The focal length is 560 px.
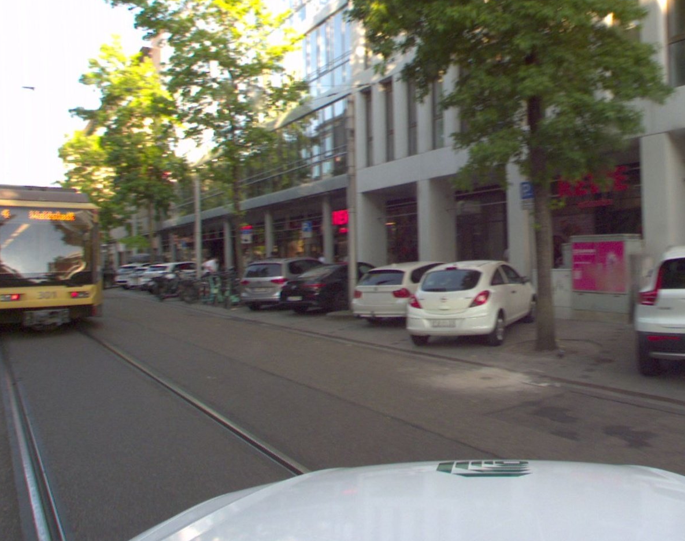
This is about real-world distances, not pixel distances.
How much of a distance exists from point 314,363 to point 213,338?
4.04 m

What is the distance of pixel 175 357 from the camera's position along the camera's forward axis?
9.92 meters

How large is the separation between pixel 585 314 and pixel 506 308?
2.49 meters

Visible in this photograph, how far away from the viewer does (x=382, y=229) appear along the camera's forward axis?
21.0 metres

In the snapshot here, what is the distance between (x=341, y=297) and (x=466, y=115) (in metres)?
7.80

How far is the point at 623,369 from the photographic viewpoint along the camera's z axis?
7018mm

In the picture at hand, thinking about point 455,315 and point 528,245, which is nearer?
point 455,315

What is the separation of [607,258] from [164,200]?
1151 inches

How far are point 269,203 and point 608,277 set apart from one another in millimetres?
20362

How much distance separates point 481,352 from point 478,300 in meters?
0.93

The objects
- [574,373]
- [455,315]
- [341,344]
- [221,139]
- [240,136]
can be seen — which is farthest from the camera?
[240,136]

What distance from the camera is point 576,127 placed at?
7.53 metres

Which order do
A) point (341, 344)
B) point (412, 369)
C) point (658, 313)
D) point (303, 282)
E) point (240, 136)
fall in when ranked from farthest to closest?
point (240, 136), point (303, 282), point (341, 344), point (412, 369), point (658, 313)

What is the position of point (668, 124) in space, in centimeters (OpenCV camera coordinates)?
(647, -287, 993)

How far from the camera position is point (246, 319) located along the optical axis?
16.8 meters

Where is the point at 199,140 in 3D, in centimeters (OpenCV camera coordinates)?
(-445, -430, 2012)

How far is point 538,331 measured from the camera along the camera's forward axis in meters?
10.4

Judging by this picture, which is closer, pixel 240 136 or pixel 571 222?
pixel 571 222

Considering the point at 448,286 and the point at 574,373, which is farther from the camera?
the point at 448,286

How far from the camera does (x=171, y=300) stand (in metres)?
26.7

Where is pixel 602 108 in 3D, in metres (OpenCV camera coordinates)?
(3.56, -2.20, 7.05)

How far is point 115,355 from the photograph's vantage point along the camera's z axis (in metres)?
10.5

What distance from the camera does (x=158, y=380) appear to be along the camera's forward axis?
8.08 m
